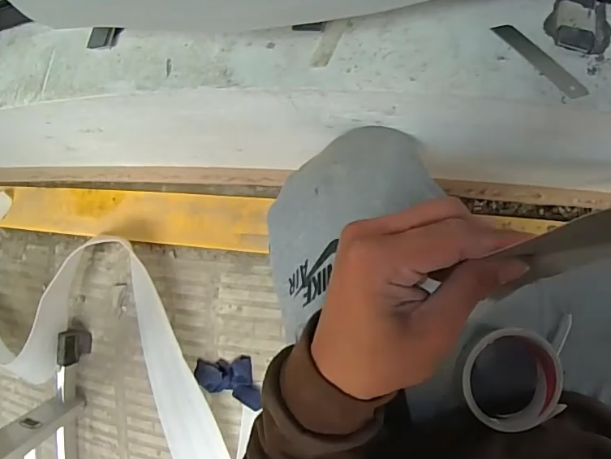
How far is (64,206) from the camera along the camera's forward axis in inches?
37.59

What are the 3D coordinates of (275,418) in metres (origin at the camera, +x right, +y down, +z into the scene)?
(-0.022, 0.106, 0.273)

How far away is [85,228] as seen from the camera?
0.92 metres

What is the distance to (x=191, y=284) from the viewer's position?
2.796 feet

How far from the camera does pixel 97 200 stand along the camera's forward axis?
914mm

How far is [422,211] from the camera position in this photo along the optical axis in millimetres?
234

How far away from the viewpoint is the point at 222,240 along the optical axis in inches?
32.78

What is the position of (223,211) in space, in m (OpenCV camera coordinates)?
(-0.138, -0.030, 0.824)

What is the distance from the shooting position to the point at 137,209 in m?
0.86

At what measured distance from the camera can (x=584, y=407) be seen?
1.269 ft

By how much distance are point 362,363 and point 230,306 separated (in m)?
0.61

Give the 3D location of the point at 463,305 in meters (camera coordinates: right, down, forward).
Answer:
(0.075, 0.036, 0.229)

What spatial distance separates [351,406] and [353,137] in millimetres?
308

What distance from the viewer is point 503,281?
0.23m
